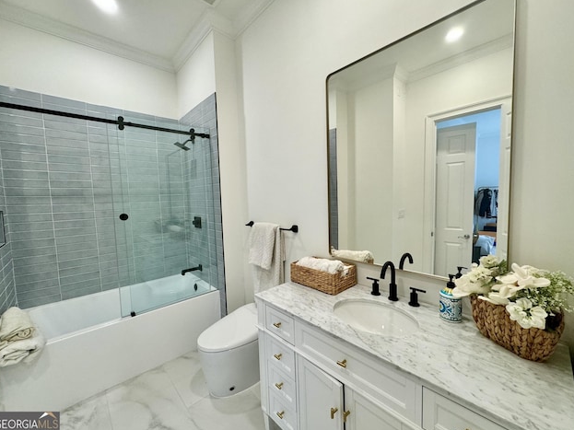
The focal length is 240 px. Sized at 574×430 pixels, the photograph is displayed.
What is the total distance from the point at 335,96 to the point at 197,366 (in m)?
2.29

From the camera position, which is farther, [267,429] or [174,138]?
[174,138]

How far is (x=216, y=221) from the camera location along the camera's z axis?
2244 mm

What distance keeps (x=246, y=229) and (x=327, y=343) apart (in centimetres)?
147

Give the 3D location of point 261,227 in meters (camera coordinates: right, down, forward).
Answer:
(-0.21, 0.10, 1.90)

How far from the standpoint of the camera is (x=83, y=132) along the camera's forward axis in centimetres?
228

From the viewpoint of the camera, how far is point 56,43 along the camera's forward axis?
2083 millimetres

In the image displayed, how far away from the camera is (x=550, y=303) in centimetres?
68

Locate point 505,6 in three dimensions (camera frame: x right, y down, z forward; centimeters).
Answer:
(78, -75, 84)

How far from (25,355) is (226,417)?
126 centimetres

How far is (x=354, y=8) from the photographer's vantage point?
1252mm

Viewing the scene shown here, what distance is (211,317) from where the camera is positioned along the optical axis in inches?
90.8

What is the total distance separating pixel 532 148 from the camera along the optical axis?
0.82 metres

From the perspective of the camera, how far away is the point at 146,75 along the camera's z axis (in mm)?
2539

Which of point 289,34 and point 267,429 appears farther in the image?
point 289,34

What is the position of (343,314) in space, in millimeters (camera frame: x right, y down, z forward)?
(279, 494, 1188)

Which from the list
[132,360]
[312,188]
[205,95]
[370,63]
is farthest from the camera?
[205,95]

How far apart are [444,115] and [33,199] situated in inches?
122

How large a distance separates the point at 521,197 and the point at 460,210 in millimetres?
195

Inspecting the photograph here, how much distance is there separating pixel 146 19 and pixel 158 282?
7.64 feet

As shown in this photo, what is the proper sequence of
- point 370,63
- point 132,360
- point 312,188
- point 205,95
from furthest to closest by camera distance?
point 205,95, point 132,360, point 312,188, point 370,63

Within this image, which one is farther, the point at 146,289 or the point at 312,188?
the point at 146,289

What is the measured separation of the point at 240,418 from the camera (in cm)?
150
